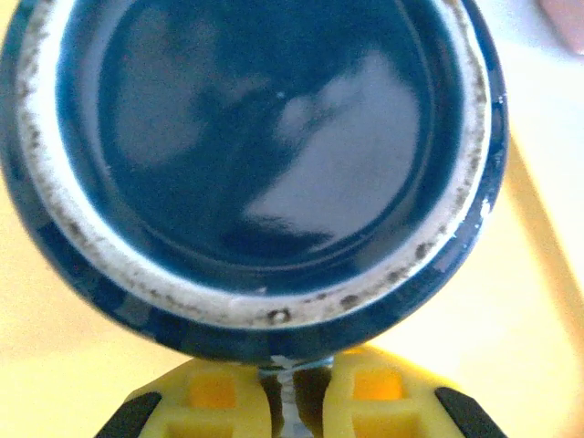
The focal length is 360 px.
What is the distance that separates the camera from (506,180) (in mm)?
155

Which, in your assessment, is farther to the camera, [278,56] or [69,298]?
[69,298]

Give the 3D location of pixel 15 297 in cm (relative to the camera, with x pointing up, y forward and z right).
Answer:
(-2.8, 12.8, -10.0)

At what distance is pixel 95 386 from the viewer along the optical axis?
130mm

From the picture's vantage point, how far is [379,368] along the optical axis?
0.07m

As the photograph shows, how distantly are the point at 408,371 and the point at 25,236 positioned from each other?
0.14 meters

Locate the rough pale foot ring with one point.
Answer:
(265,155)

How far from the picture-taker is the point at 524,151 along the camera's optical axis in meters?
0.16

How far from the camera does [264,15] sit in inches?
2.38

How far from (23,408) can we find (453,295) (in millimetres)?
169

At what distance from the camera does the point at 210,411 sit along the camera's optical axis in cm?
5.8

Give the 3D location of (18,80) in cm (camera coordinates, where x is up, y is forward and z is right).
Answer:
(2.0, 5.0, -3.9)

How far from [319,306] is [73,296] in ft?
0.39

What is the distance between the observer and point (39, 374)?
0.419 ft

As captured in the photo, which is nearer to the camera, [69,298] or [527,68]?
[69,298]

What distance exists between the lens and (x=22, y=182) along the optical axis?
0.163 ft

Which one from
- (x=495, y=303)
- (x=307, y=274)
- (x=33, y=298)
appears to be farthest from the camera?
(x=495, y=303)

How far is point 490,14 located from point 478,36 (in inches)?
5.55
